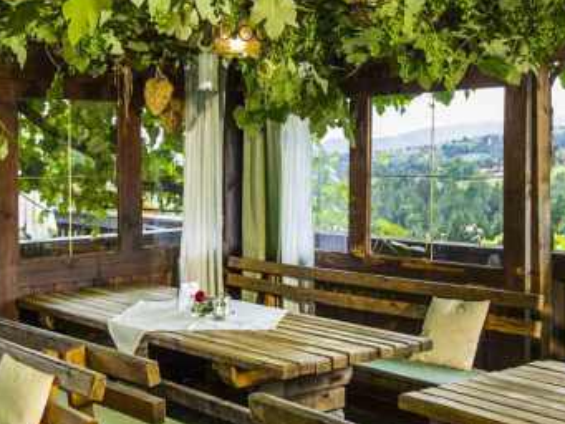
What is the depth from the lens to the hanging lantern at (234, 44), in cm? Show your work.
Edges: (213, 43), (261, 44)
True size parallel to the image plane ≈ 22.5 cm
Size in pixels = √((261 - 213)² + (44 - 43)²) = 48 px
Focal length ≈ 890 px
Distance = focal length × true size / size in pixels = 890 × 22.5 / 48 = 417.2 cm
